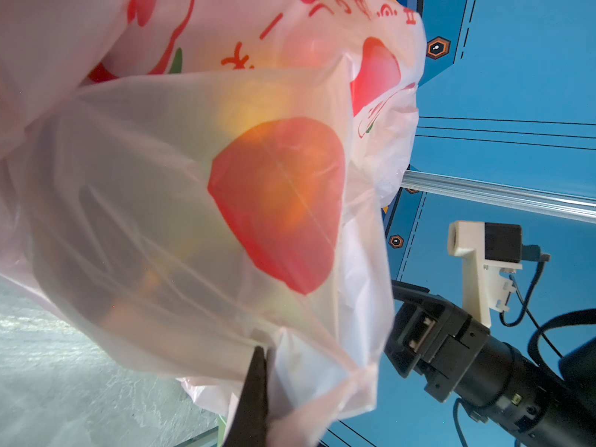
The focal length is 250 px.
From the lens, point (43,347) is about 14.3 centimetres away.
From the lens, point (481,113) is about 60.0 centimetres away.
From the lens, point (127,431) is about 21.8 centimetres away.
